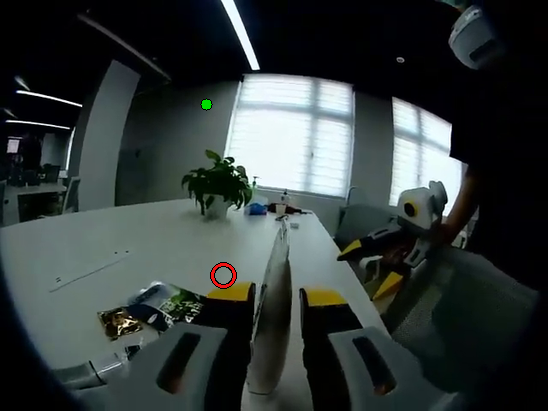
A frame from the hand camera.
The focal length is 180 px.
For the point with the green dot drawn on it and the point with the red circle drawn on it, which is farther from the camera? The point with the green dot drawn on it
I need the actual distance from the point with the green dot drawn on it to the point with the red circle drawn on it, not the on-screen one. 2.91 meters
